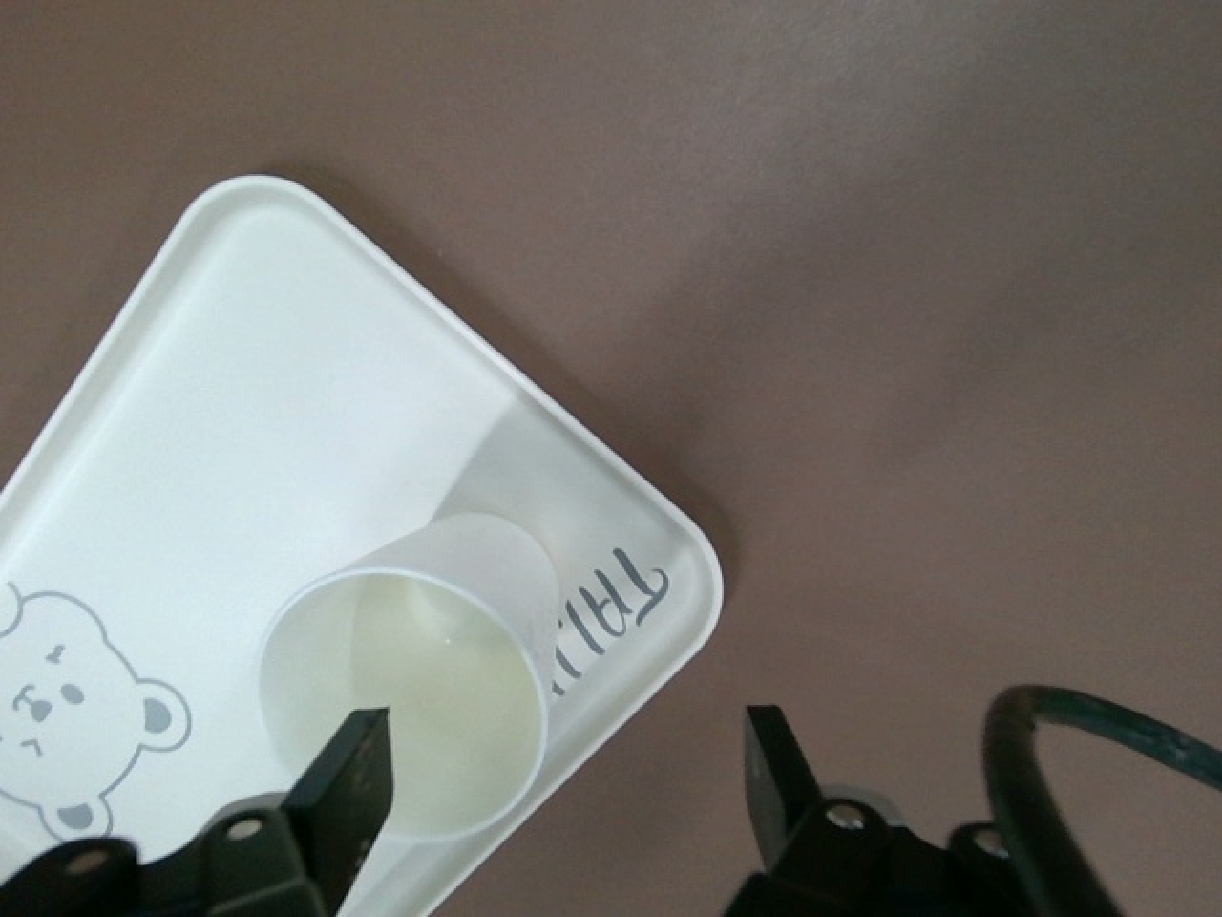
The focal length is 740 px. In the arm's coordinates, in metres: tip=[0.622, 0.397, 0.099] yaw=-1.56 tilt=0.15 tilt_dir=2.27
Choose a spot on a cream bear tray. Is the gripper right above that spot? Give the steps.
Cream bear tray: at (281, 405)
Where the gripper would land: (614, 572)
Offset right in the picture ≈ -0.116 m
Offset up in the picture ≈ 0.059 m
Picture right, in the arm's axes = (cos(yaw), sin(yaw)) = (cos(-1.56), sin(-1.56)) = (0.011, -1.000)
Picture up, in the arm's axes = (-sin(yaw), cos(yaw)) = (1.000, 0.011)
Move = offset right · picture right + offset up · picture up = -0.116 · (0.011, -1.000) + 0.059 · (1.000, 0.011) = (0.058, 0.117) m
Goal = tip + move = (0.622, 0.397) + (0.058, 0.117) = (0.680, 0.514) m
Length of the move = √(0.058² + 0.117²) = 0.131 m
Lined up (within 0.02 m)? 0.131 ≥ 0.02, so no
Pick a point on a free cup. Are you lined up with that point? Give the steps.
Free cup: at (434, 631)
Where the gripper would land: (614, 572)
Offset right in the picture ≈ -0.067 m
Offset up in the picture ≈ -0.025 m
Picture right, in the arm's axes = (cos(yaw), sin(yaw)) = (cos(-1.56), sin(-1.56)) = (0.011, -1.000)
Picture up, in the arm's axes = (-sin(yaw), cos(yaw)) = (1.000, 0.011)
Move = offset right · picture right + offset up · picture up = -0.067 · (0.011, -1.000) + (-0.025) · (1.000, 0.011) = (-0.026, 0.067) m
Goal = tip + move = (0.622, 0.397) + (-0.026, 0.067) = (0.596, 0.464) m
Length of the move = √((-0.026)² + 0.067²) = 0.072 m
Lined up (within 0.02 m)? 0.072 ≥ 0.02, so no
